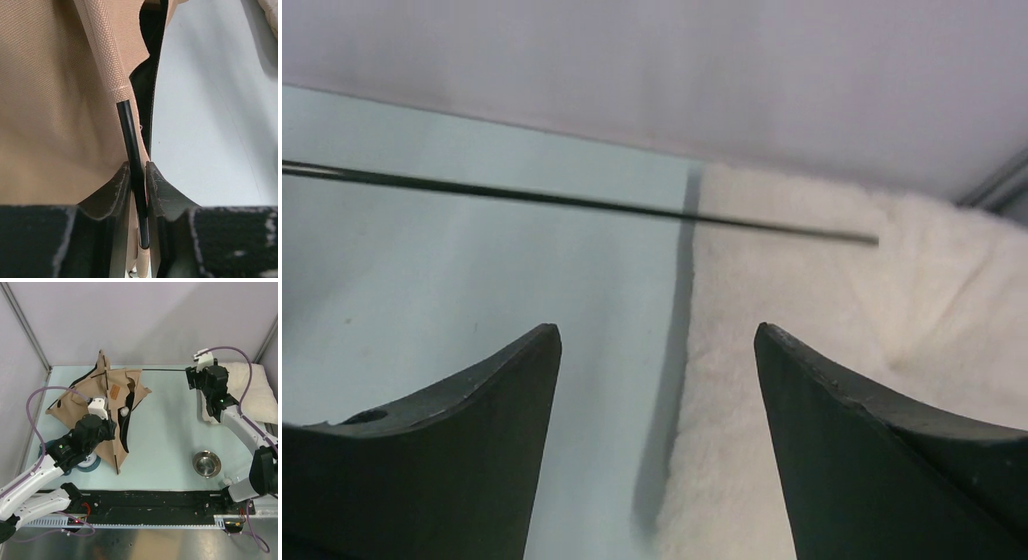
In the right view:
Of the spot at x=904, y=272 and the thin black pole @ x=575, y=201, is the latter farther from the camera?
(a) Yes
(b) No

a

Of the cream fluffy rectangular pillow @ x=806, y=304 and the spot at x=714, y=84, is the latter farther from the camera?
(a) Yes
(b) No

a

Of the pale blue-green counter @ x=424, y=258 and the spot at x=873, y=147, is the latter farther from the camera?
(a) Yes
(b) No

a

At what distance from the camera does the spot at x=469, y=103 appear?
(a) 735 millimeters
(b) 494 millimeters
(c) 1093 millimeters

b

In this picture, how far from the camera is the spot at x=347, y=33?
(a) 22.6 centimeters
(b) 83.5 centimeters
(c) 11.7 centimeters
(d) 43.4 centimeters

d

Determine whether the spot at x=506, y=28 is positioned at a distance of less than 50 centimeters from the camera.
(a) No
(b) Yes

b

